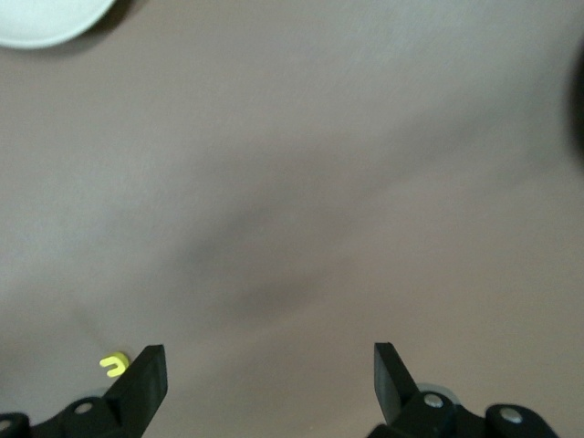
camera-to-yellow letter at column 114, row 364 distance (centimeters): 37.3
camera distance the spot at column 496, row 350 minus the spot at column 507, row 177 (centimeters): 5.4
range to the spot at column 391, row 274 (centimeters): 31.8
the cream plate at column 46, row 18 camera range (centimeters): 25.8
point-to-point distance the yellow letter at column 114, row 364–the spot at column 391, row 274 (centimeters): 30.3
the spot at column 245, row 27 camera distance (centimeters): 26.2
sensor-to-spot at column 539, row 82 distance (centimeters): 25.9
